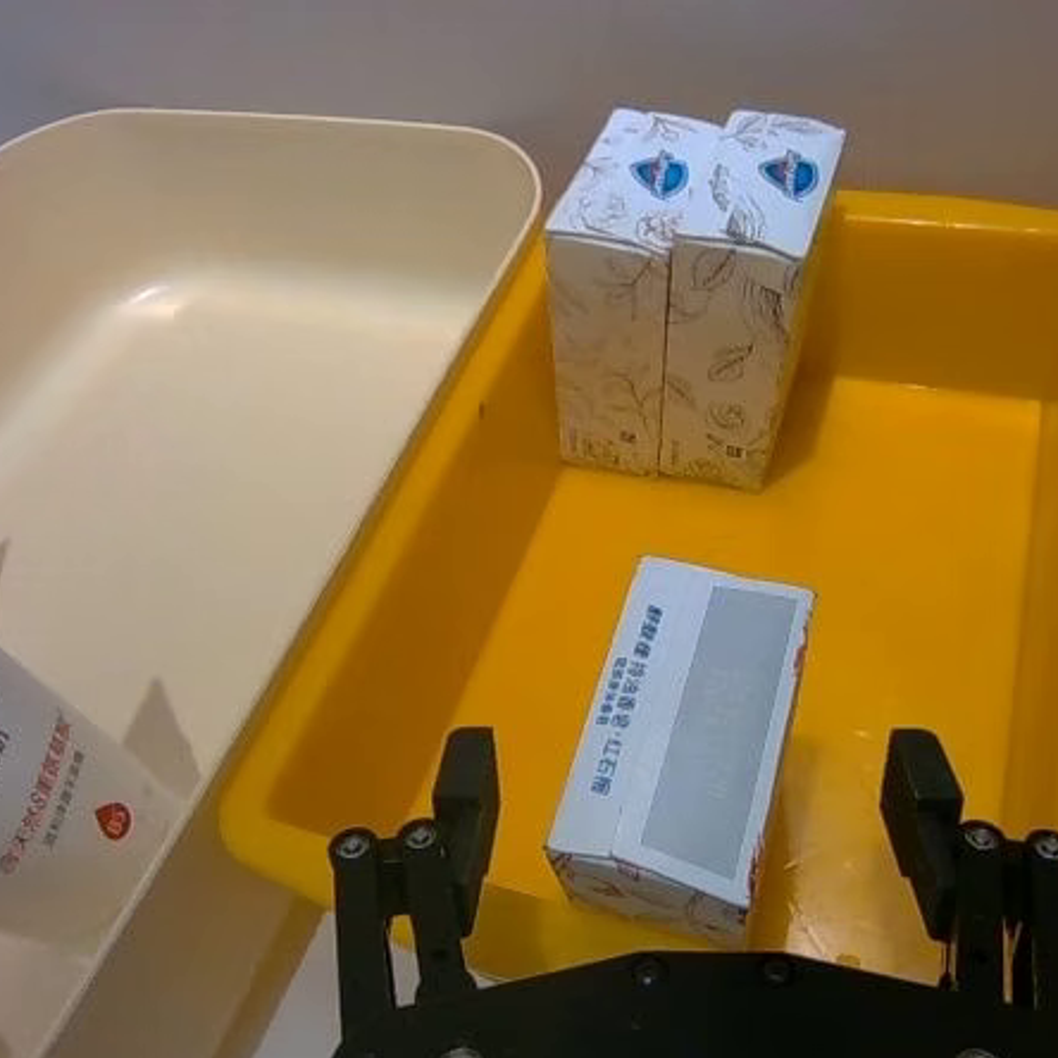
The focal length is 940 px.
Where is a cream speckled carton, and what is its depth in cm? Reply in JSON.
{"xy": [613, 225], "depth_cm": 24.8}
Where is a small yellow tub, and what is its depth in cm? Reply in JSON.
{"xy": [947, 482], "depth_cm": 31.2}
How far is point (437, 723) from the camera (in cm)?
27.3
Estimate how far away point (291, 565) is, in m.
0.33
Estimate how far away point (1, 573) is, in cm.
34.6
